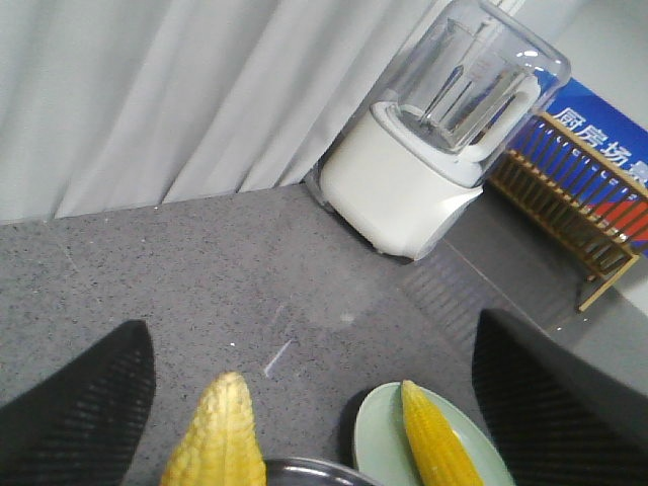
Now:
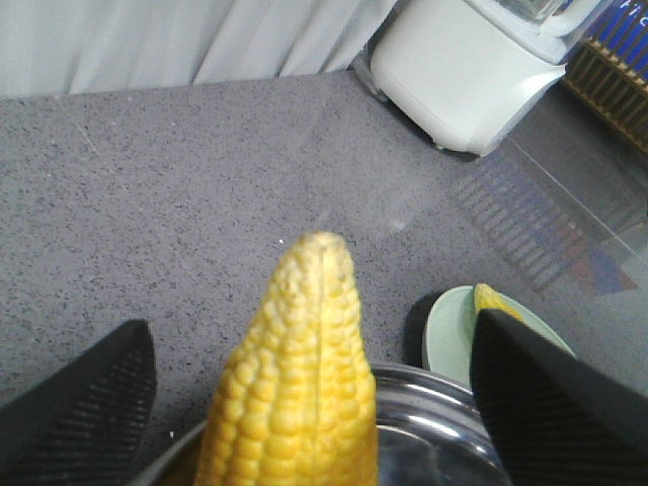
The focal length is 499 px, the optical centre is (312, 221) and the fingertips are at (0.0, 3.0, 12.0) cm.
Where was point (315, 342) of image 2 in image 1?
[222, 442]
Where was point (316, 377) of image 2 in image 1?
[223, 464]
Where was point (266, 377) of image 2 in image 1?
[193, 464]
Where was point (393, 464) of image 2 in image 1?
out of view
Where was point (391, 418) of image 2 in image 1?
out of view
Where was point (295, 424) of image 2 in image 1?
out of view
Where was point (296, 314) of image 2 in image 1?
[211, 425]
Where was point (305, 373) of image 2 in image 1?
[216, 461]
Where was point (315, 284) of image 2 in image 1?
[223, 406]
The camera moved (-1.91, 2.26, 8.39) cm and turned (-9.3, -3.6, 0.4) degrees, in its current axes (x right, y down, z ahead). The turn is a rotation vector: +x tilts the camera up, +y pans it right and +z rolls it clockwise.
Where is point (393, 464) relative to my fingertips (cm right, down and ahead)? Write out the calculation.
Match in image 1: out of view, so can't triangulate
Depth: about 20.7 cm
Right of the camera = (x - centre x) * depth / focal length = (393 - 312) * 20.7 / 499 = 3.4 cm
Down from the camera = (y - centre y) * depth / focal length = (464 - 221) * 20.7 / 499 = 10.1 cm
From the fingertips = (right, down, depth) - fingertips = (3.4, 10.1, 20.7) - (0.0, 3.0, 12.0) = (3.4, 7.1, 8.7) cm
Would closing now pinch that exact spot? no
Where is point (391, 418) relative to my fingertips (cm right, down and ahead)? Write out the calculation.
Match in image 1: out of view, so can't triangulate
Depth: about 19.8 cm
Right of the camera = (x - centre x) * depth / focal length = (391 - 312) * 19.8 / 499 = 3.1 cm
Down from the camera = (y - centre y) * depth / focal length = (418 - 221) * 19.8 / 499 = 7.8 cm
From the fingertips = (right, down, depth) - fingertips = (3.1, 7.8, 19.8) - (0.0, 3.0, 12.0) = (3.1, 4.8, 7.8) cm
Would closing now pinch that exact spot? no
